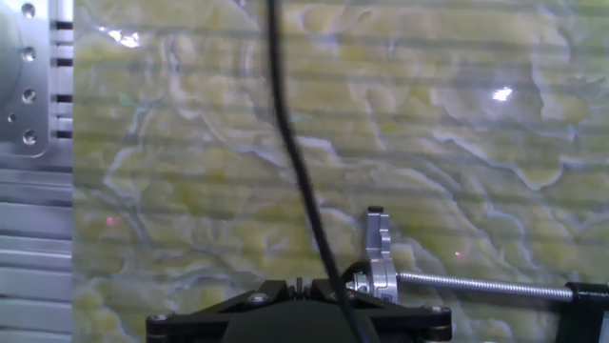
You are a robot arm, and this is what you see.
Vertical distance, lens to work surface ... 47.2 cm
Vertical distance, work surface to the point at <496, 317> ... 0.0 cm
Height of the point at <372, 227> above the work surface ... 2.1 cm
